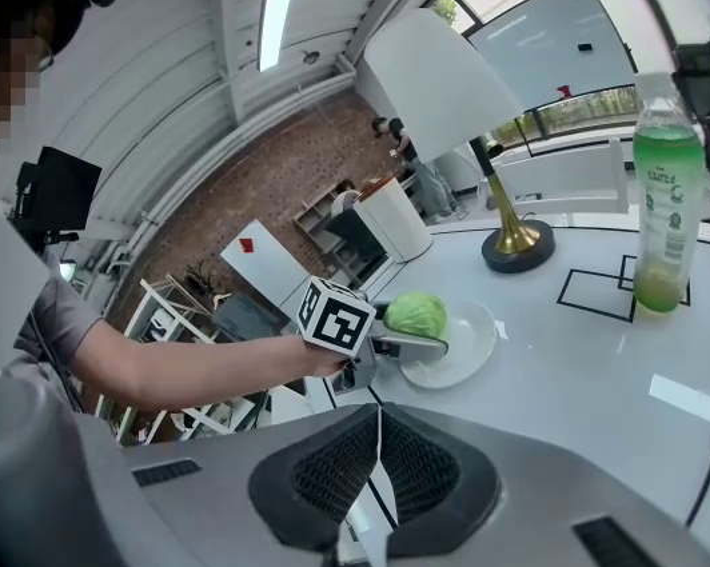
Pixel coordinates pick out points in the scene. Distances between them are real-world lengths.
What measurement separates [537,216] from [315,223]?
2.701 metres

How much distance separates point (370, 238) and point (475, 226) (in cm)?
155.1

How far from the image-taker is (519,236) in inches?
10.14

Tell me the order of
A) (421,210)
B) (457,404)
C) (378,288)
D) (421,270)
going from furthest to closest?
(421,210)
(378,288)
(421,270)
(457,404)

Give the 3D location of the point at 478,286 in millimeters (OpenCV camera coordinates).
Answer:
(206, 1, 302)

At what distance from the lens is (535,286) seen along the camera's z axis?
220 millimetres

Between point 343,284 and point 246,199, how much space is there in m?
1.808

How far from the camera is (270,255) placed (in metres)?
2.114

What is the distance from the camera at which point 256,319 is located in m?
2.240

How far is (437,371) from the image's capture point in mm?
241

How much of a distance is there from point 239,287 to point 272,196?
4.215 feet

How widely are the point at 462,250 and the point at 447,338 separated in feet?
0.768

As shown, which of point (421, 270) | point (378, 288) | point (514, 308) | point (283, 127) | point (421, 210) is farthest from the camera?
point (421, 210)

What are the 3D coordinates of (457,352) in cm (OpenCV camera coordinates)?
(13.9, 9.4, 24.3)

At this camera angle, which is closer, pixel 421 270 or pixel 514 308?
pixel 514 308

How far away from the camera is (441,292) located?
358mm

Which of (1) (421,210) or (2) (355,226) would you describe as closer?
(2) (355,226)

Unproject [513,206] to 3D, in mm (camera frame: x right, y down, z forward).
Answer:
(489, -260, 512)

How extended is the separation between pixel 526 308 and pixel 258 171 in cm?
315.6

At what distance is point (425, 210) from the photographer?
10.594 ft

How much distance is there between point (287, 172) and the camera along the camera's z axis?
2625 millimetres

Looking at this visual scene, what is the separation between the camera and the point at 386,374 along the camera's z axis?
0.305 metres

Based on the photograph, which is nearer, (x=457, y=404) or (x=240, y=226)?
(x=457, y=404)
